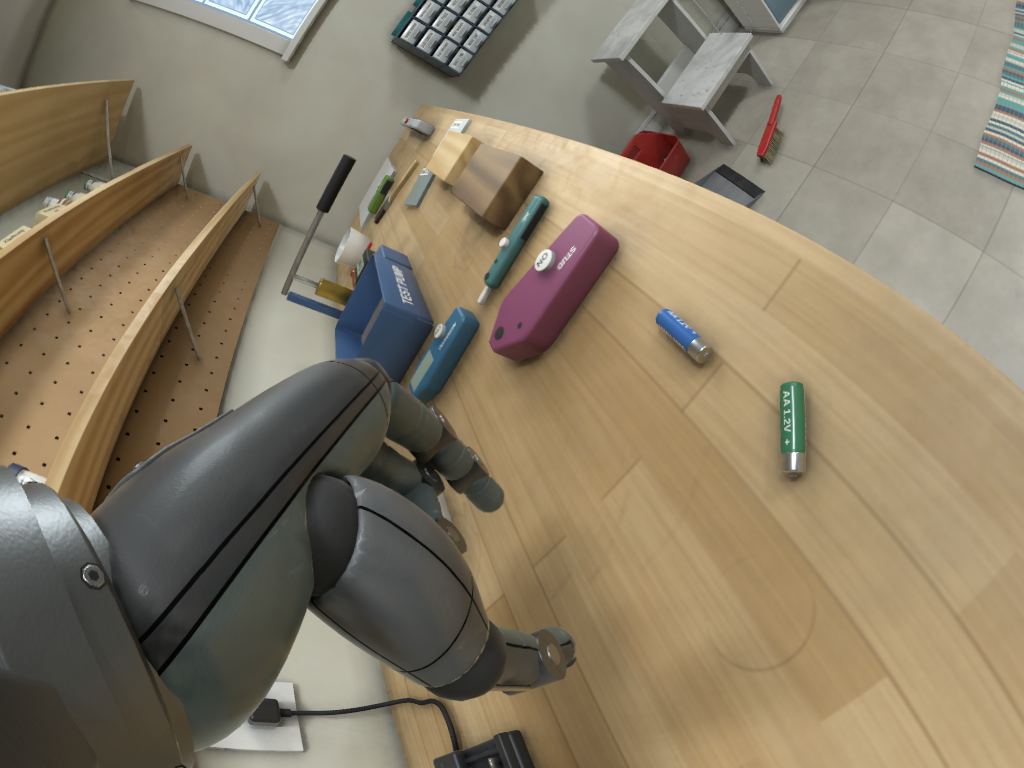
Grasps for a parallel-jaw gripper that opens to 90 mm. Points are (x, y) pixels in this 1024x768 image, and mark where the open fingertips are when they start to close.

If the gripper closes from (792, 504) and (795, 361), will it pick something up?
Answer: Yes

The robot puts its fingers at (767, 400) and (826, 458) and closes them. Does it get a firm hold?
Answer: No

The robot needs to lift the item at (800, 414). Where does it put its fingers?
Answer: [[767, 433], [826, 427]]

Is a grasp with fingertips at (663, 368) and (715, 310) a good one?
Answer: Yes

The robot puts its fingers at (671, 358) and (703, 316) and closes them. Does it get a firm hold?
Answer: Yes

